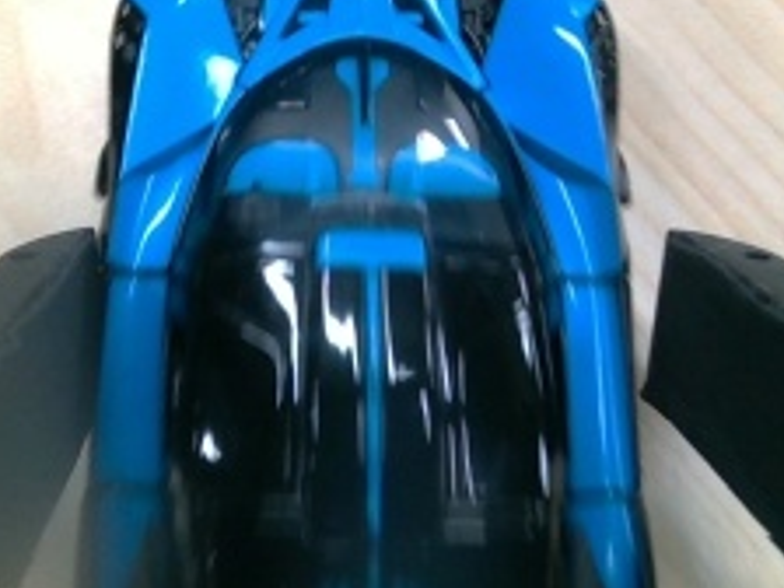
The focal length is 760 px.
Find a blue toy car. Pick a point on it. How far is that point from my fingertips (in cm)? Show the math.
Where the fingertips would meet: at (370, 274), depth ≈ 11.2 cm
Blue toy car: at (365, 488), depth ≈ 7.0 cm
Ahead = object depth − fingertip depth = 7.0 − 11.2 = -4.2 cm
Right of the fingertips ≈ -0.4 cm
Down from the fingertips ≈ 1.7 cm
Distance = √(ahead² + right² + down²) = √((-4.2)² + (-0.4)² + 1.7²) = 4.5 cm
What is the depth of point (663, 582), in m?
0.103
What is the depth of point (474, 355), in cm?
7.4
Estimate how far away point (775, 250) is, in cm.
11.6
